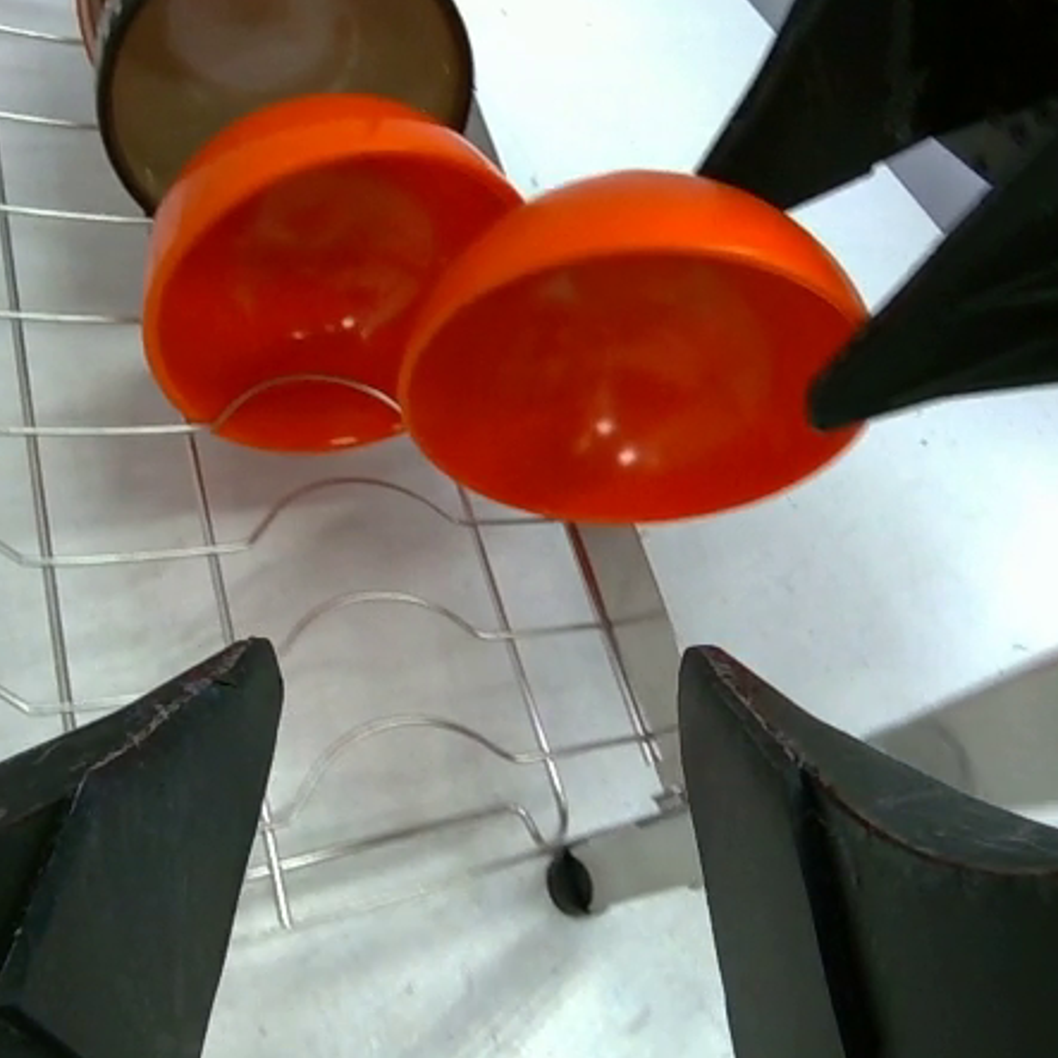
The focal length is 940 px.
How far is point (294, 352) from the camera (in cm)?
28.6
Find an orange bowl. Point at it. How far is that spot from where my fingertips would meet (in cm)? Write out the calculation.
Where the fingertips would meet: at (473, 666), depth: about 14.9 cm
Orange bowl: at (311, 228), depth: about 26.5 cm
Ahead = object depth - fingertip depth = 26.5 - 14.9 = 11.6 cm
Right of the fingertips: about -5.0 cm
Down from the fingertips: about -11.1 cm
Distance = sqrt(ahead^2 + right^2 + down^2) = sqrt(11.6^2 + (-5.0)^2 + (-11.1)^2) = 16.8 cm
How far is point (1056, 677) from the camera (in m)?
0.123
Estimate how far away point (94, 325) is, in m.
0.319
